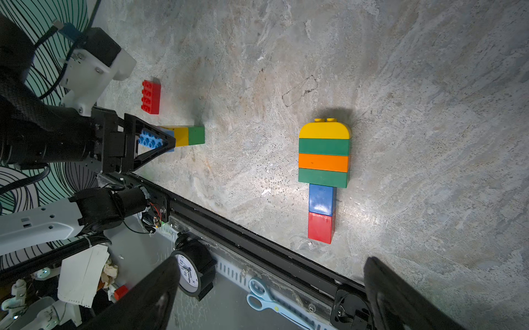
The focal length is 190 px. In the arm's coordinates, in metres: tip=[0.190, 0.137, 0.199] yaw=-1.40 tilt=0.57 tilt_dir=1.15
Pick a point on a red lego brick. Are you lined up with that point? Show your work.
Red lego brick: pixel (320, 222)
Where the gripper would land: (330, 186)
Error right in the image ≈ -0.011 m
Error up in the image ≈ -0.050 m
Image right, in the arm's axes = (cos(yaw), sin(yaw)) = (cos(-1.40), sin(-1.40)) = (0.170, -0.985)
Image up, in the arm's axes = (-sin(yaw), cos(yaw)) = (0.985, 0.170)
Move = error right × image right + error up × image up = -0.011 × (0.170, -0.985) + (-0.050) × (0.985, 0.170) = (-0.051, 0.002) m
Target = tip + move = (0.190, 0.137) + (-0.051, 0.002) = (0.139, 0.139) m
Distance to move = √((-0.051)² + 0.002²) = 0.051 m
Lined up (within 0.02 m)? 0.051 ≥ 0.02, so no
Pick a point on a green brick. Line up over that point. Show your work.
Green brick: pixel (316, 176)
Where the gripper would land: (330, 186)
Error right in the image ≈ -0.018 m
Error up in the image ≈ 0.010 m
Image right, in the arm's axes = (cos(yaw), sin(yaw)) = (cos(-1.40), sin(-1.40)) = (0.170, -0.985)
Image up, in the arm's axes = (-sin(yaw), cos(yaw)) = (0.985, 0.170)
Move = error right × image right + error up × image up = -0.018 × (0.170, -0.985) + 0.010 × (0.985, 0.170) = (0.007, 0.019) m
Target = tip + move = (0.190, 0.137) + (0.007, 0.019) = (0.197, 0.156) m
Distance to move = √(0.007² + 0.019²) = 0.02025 m
Lined up before the move (within 0.02 m)? 0.02025 ≥ 0.02, so no
